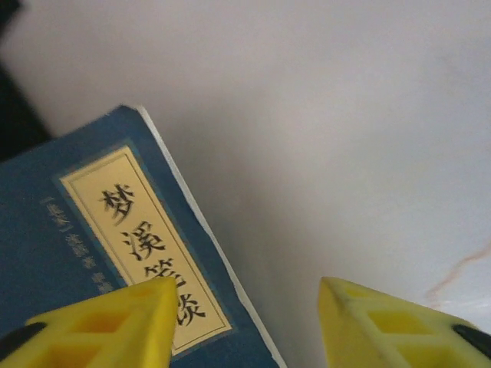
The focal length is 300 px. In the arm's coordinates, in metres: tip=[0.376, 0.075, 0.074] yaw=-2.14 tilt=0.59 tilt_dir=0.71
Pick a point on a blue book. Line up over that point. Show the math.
Blue book: at (101, 216)
Where the gripper would land: (318, 222)
Gap right in the picture ≈ -0.068 m
Gap up in the picture ≈ 0.011 m
Picture right, in the arm's axes = (cos(yaw), sin(yaw)) = (cos(-2.14), sin(-2.14)) = (-0.539, -0.842)
Picture up, in the arm's axes = (-sin(yaw), cos(yaw)) = (0.842, -0.539)
Move = gap right × picture right + gap up × picture up = -0.068 × (-0.539, -0.842) + 0.011 × (0.842, -0.539) = (0.046, 0.051) m
New position = tip + move = (0.376, 0.075) + (0.046, 0.051) = (0.422, 0.126) m
Length of the move = √(0.046² + 0.051²) = 0.069 m
Lined up to begin with (within 0.02 m)? 0.069 ≥ 0.02, so no
